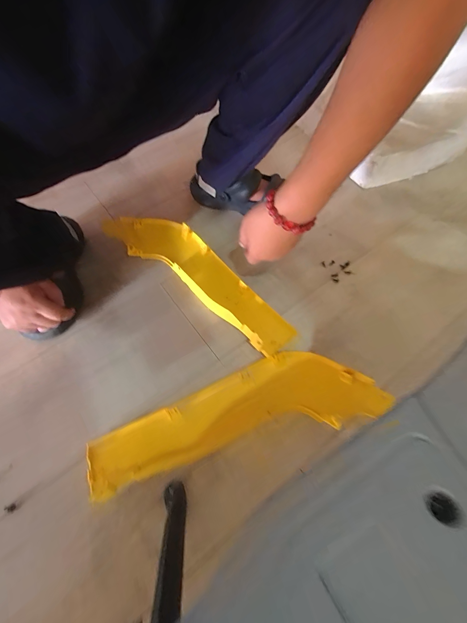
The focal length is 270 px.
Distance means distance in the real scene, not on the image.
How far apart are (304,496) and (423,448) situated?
0.874 feet

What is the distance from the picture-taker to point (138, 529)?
360mm

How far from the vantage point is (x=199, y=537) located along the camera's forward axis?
1.138 ft

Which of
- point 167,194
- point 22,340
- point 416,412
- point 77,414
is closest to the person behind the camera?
point 416,412

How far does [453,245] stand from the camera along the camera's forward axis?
1.850ft

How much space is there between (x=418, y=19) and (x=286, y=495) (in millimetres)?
511

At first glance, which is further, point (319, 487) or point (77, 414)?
point (77, 414)

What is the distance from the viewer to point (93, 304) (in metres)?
0.524

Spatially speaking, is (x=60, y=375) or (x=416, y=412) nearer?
(x=416, y=412)

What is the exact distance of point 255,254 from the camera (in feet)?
1.284

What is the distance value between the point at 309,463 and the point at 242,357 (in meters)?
0.186

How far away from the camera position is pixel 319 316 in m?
0.498

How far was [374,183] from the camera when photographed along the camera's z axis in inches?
25.35

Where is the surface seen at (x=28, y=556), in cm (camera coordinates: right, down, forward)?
(-25.7, 30.8, 34.4)

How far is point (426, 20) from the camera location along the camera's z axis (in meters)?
0.202

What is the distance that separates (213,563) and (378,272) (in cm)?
53.0

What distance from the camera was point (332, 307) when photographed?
19.91 inches

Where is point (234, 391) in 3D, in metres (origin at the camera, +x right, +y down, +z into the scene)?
(0.001, 0.125, 0.426)

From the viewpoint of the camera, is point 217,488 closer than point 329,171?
No

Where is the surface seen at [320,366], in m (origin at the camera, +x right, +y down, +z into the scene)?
(0.135, 0.085, 0.423)

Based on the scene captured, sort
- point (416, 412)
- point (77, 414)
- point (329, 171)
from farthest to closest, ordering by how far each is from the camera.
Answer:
point (77, 414) → point (329, 171) → point (416, 412)

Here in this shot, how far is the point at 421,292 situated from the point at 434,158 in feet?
1.136

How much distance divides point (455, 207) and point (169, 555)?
83.5cm
